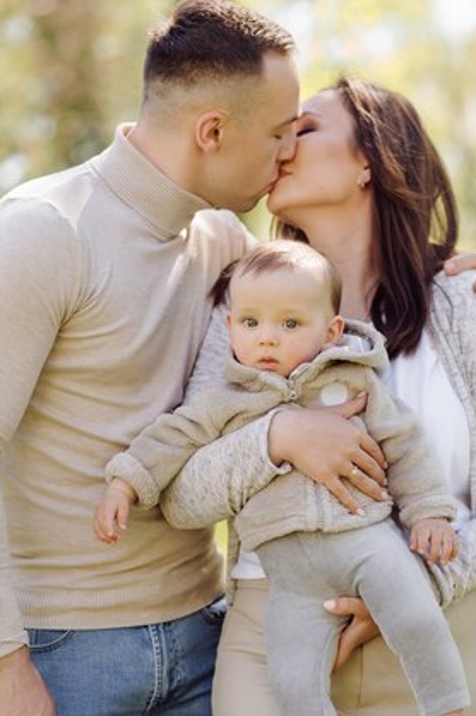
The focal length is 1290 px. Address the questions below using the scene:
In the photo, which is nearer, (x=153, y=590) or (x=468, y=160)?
(x=153, y=590)

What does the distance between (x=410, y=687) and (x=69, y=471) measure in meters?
0.80

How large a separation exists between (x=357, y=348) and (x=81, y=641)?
799 mm

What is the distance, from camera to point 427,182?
2992mm

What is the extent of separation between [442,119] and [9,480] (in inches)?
817

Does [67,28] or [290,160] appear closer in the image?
[290,160]

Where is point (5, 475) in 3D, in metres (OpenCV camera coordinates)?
(-0.46, 0.23, 2.55)

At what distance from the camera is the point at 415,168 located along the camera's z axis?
295 centimetres

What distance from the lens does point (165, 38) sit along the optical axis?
273 centimetres

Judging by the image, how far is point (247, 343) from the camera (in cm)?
255

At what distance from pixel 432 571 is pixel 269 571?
32 centimetres

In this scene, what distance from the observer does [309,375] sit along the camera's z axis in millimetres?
2544

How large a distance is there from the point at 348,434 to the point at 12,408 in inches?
25.1

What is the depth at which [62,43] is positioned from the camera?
62.8 ft

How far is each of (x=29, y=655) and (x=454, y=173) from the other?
1980cm

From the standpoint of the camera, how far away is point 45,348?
242cm

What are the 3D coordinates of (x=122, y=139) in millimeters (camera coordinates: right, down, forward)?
(-243, -458, 2718)

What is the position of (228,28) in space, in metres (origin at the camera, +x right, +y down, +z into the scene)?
(-0.02, -0.68, 2.68)

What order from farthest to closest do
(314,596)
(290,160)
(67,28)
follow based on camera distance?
(67,28), (290,160), (314,596)

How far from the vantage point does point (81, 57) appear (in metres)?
19.3

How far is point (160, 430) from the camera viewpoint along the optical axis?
8.38 ft

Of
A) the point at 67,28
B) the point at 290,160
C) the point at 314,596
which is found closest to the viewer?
the point at 314,596
